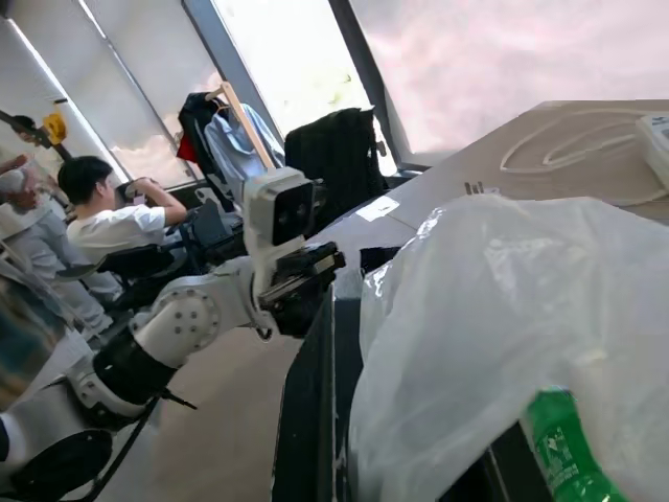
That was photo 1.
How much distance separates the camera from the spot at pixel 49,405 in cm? Somewhere near 31.0 centimeters.
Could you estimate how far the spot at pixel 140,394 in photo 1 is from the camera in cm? Depth: 33.5 centimeters.
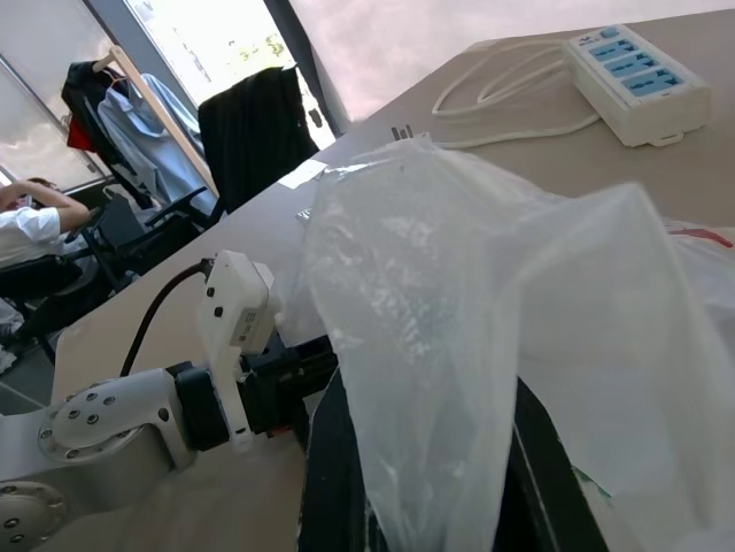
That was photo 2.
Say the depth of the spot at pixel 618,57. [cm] Around 39.8 centimeters.
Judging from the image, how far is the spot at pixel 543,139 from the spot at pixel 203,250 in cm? Close to 45.3 centimeters.
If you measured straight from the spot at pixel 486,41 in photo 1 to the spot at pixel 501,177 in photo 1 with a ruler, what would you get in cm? approx 48.6 centimeters
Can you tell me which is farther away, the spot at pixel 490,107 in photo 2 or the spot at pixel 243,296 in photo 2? The spot at pixel 490,107 in photo 2 is further.
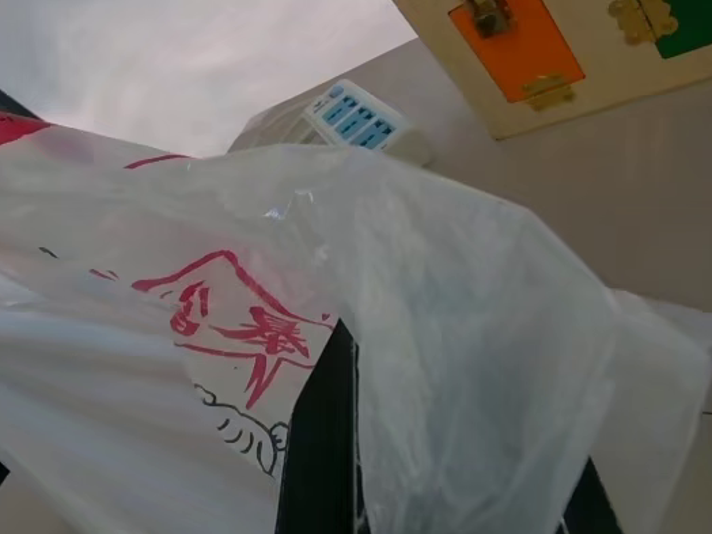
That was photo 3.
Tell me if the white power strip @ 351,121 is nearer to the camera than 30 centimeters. No.
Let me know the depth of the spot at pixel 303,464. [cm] Approximately 6.5 centimeters.
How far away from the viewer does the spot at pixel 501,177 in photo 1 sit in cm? 61.6 centimeters from the camera.
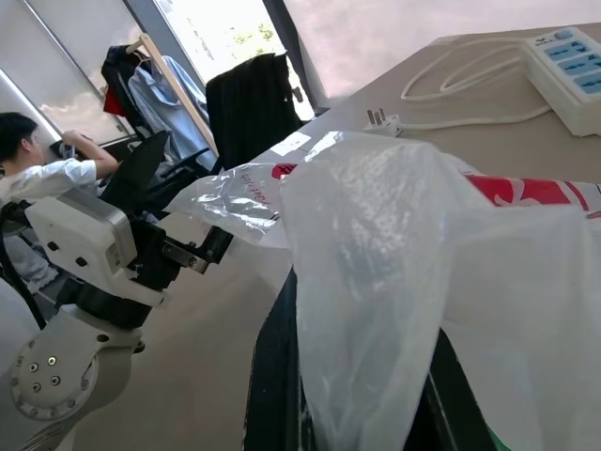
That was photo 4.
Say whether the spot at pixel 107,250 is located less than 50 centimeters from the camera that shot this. Yes.
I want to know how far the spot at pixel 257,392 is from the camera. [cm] 6.1 centimeters from the camera.
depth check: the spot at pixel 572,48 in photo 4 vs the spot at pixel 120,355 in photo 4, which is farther The spot at pixel 572,48 in photo 4, I'd say.
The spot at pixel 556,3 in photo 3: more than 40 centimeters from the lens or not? No.
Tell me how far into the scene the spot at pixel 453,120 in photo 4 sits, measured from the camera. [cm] Roughly 46.6 centimeters from the viewpoint.
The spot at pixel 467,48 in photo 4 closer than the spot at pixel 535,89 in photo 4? No.
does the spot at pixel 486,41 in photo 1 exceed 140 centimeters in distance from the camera No.
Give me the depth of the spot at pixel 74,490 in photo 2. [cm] 22.4 centimeters.
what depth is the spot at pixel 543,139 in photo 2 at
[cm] The spot at pixel 543,139 in photo 2 sits about 44.2 centimeters away.
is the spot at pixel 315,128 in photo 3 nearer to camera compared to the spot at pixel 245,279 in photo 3 No.
